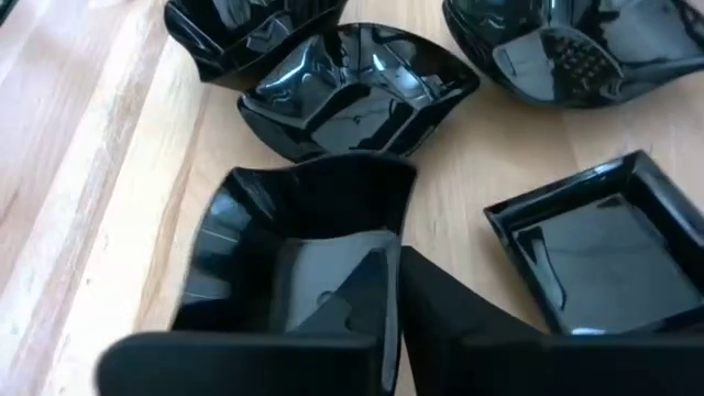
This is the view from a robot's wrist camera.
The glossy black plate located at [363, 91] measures 81 mm across.
